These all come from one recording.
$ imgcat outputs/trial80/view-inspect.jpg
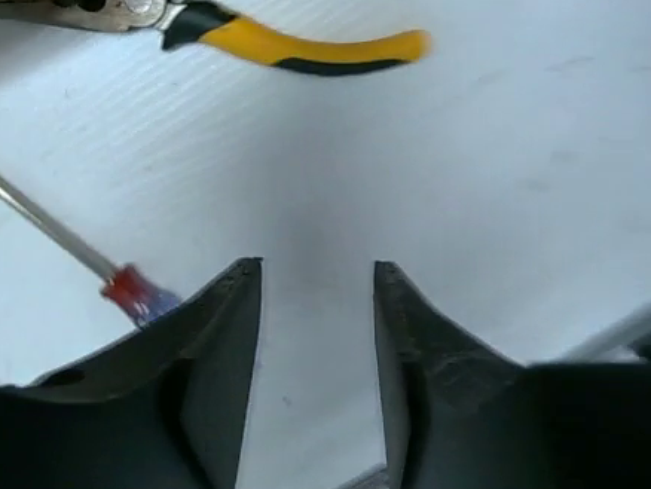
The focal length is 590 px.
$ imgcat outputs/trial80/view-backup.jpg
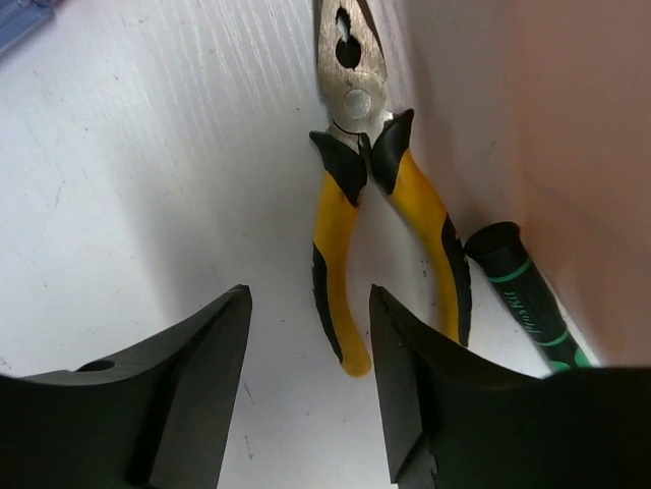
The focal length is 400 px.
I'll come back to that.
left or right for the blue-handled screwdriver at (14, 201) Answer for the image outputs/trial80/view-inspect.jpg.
left

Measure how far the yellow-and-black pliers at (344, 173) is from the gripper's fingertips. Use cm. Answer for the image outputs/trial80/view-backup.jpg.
4.7

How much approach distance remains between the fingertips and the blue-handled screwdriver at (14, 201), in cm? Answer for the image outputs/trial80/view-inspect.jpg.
6.0

